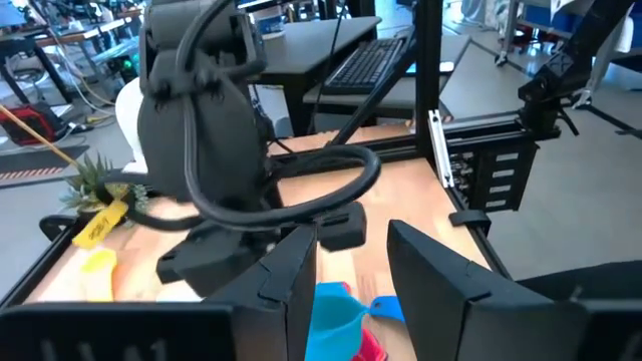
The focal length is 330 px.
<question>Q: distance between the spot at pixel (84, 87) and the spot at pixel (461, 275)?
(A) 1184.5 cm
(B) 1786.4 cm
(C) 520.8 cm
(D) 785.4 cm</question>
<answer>(C)</answer>
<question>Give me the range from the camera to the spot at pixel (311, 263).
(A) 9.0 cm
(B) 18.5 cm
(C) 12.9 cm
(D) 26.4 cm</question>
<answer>(A)</answer>
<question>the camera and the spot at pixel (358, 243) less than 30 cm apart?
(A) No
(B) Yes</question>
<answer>(B)</answer>
